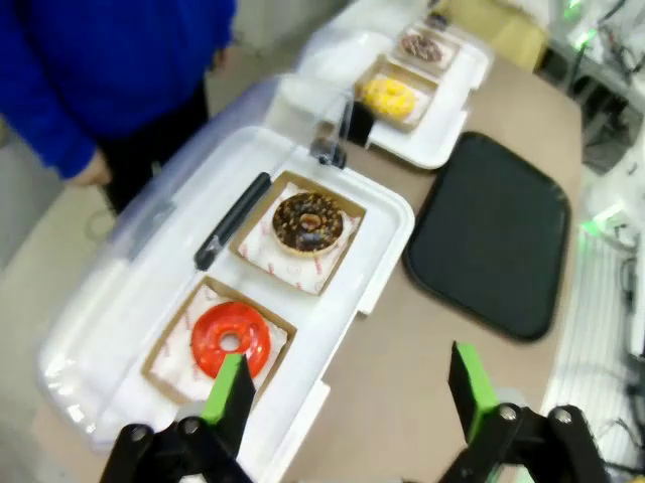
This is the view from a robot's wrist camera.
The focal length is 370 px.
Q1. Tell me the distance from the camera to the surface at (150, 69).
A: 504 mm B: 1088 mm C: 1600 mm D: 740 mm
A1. A: 504 mm

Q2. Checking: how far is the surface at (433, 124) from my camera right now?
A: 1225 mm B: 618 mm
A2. B: 618 mm

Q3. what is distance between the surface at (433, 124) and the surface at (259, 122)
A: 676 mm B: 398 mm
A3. B: 398 mm

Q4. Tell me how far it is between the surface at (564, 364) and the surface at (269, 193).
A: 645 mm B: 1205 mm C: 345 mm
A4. A: 645 mm

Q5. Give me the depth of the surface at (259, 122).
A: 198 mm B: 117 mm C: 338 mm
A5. C: 338 mm

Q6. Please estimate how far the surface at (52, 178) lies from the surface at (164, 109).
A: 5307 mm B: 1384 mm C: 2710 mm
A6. B: 1384 mm

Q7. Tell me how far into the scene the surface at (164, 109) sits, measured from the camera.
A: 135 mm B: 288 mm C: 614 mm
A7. C: 614 mm

